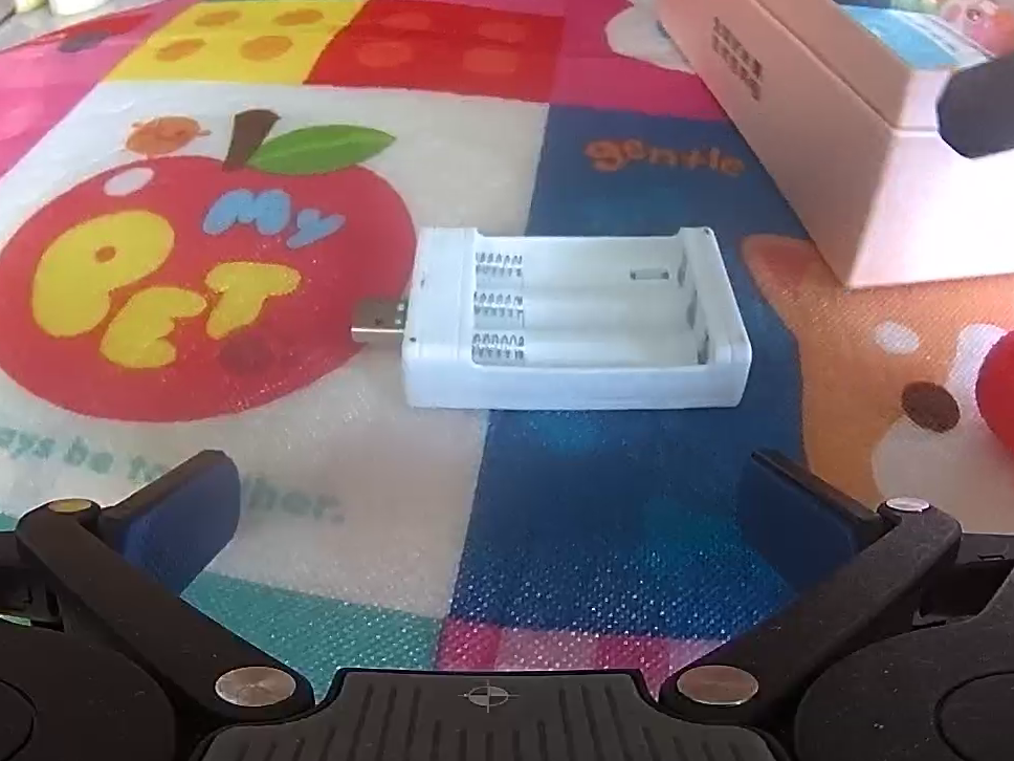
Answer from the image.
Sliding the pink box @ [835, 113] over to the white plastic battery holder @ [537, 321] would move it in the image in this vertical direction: down.
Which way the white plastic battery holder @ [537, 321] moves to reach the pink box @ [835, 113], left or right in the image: right.
